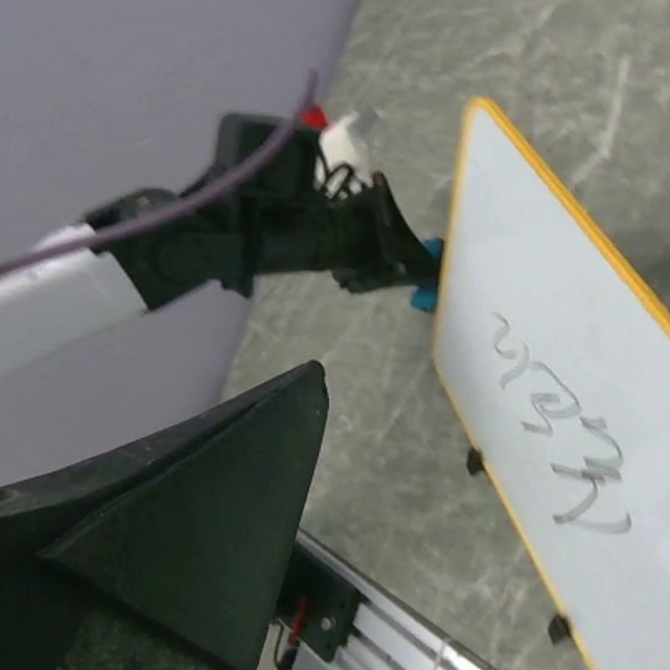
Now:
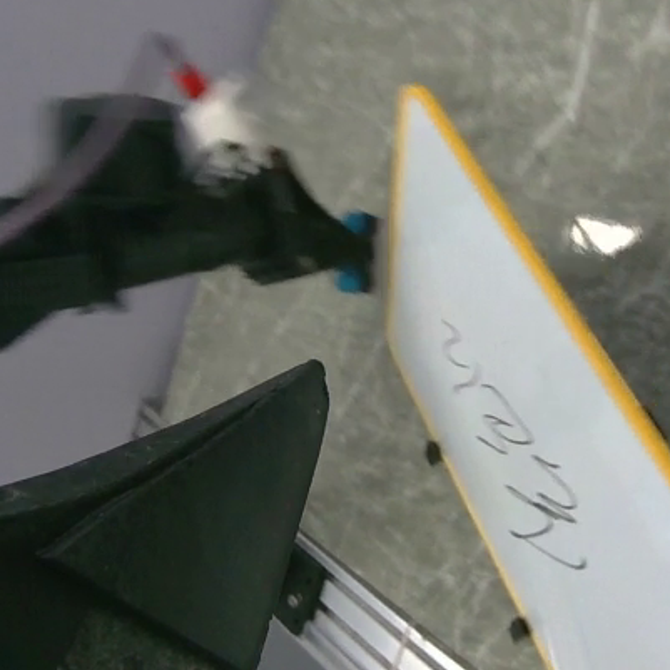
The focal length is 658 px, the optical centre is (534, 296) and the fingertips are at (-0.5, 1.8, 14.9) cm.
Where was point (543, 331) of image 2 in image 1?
[596, 294]
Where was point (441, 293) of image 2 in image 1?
[494, 289]
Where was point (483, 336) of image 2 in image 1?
[534, 319]
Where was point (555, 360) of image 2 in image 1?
[606, 318]
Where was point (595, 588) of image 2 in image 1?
[641, 551]
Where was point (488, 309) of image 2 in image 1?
[541, 290]
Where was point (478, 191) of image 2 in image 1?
[538, 181]
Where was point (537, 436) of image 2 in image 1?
[584, 403]
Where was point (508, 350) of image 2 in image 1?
[559, 323]
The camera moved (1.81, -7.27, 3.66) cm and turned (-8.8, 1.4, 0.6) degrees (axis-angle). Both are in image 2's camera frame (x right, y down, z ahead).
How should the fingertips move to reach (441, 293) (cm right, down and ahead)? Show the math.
Match in image 1: (494, 289)
Lens distortion: small
Corrected for the turn = (494, 289) rotated by (8.8, -1.4, -0.6) degrees = (477, 187)
Shift in y = 187 - 293 = -106 px
Pixels from centre = 187 - 296 = -109 px
Depth = (focal length * move down - pixels from centre * move ahead) / shift = (658 * (-7.27) - (-109) * 3.66) / (-106) = (-4783.66 - (-398.94)) / (-106) = -4384.72 / (-106) = 41.4 cm
Right of the camera = (x - centre x) * depth / focal length = (441 - 534) * 41.4 / 658 = -5.9 cm
Down from the camera = (y - centre y) * depth / focal length = (293 - 296) * 41.4 / 658 = -0.2 cm
Offset = (right, down, depth) - fingertips = (-5.9, -0.2, 41.4) - (-0.5, 1.8, 14.9) = (-5.4, -2.0, 26.5) cm
Is that point where the fingertips would close? no
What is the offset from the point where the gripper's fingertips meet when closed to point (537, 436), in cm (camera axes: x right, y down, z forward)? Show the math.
Match in image 1: (584, 403)
Lens distortion: small
Corrected for the turn = (584, 403) rotated by (8.8, -1.4, -0.6) degrees = (568, 300)
Shift in y = 300 - 436 = -136 px
Pixels from centre = 300 - 296 = 4 px
Depth = (focal length * move down - pixels from centre * move ahead) / shift = (658 * (-7.27) - 4 * 3.66) / (-136) = (-4783.66 - 14.64) / (-136) = -4798.3 / (-136) = 35.3 cm
Right of the camera = (x - centre x) * depth / focal length = (537 - 534) * 35.3 / 658 = 0.2 cm
Down from the camera = (y - centre y) * depth / focal length = (436 - 296) * 35.3 / 658 = 7.5 cm
Offset = (right, down, depth) - fingertips = (0.2, 7.5, 35.3) - (-0.5, 1.8, 14.9) = (0.7, 5.7, 20.4) cm
Is that point where the fingertips would close? no
